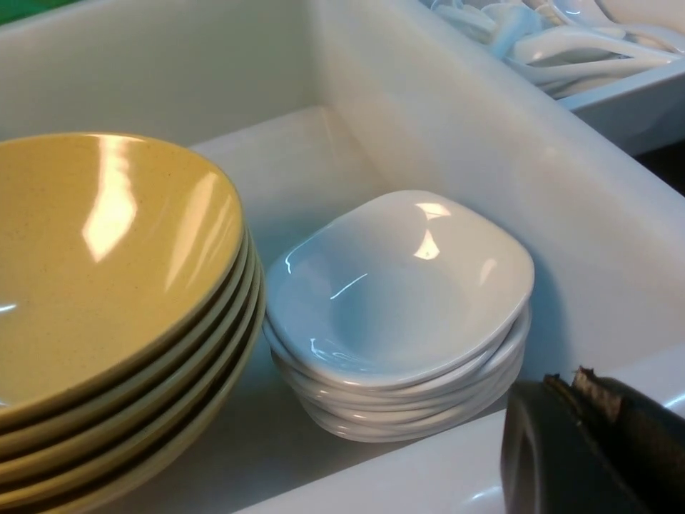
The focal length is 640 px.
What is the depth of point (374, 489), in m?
0.169
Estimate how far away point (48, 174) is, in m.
0.360
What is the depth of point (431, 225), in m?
0.357
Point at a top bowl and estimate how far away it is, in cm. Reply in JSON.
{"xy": [402, 288], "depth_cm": 34.8}
